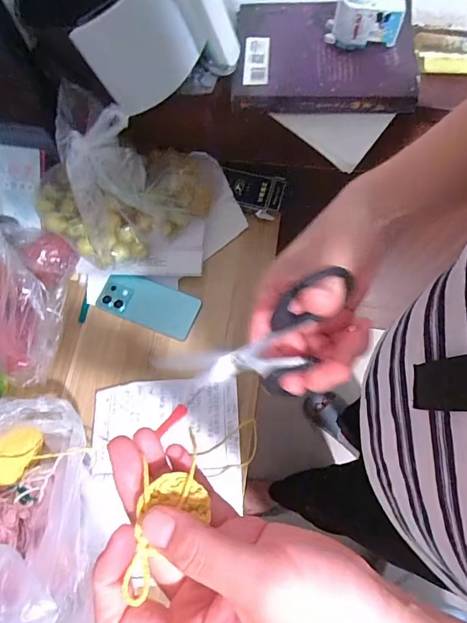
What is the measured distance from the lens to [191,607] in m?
0.17

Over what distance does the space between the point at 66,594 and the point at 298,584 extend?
398 mm

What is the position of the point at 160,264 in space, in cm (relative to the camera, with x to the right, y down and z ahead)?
(-11.8, -7.6, 64.0)

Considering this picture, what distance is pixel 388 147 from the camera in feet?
1.76

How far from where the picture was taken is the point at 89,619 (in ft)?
1.47

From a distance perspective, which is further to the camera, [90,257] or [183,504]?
[90,257]

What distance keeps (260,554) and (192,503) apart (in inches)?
1.77

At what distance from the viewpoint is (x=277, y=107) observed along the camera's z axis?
0.53m

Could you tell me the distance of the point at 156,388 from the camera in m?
0.59

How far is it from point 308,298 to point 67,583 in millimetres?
443

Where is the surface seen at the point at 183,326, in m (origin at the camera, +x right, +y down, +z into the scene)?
(-0.078, 0.023, 0.621)

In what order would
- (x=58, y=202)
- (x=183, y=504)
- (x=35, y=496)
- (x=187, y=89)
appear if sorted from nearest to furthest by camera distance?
(x=183, y=504) < (x=35, y=496) < (x=187, y=89) < (x=58, y=202)

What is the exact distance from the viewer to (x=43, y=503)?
0.48 metres

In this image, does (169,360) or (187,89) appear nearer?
(187,89)

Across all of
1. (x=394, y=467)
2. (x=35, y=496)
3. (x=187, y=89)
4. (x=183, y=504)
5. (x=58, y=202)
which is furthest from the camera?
(x=58, y=202)

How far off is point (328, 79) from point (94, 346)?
1.684 ft

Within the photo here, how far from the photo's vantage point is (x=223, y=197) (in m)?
0.66

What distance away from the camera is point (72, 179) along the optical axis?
49.1cm

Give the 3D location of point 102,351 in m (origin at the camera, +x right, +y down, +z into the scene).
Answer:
(-0.214, 0.065, 0.647)

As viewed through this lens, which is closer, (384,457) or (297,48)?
(384,457)

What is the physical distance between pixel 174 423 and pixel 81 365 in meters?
0.19

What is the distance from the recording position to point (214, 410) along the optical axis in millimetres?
570

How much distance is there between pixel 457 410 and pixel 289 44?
51.9cm
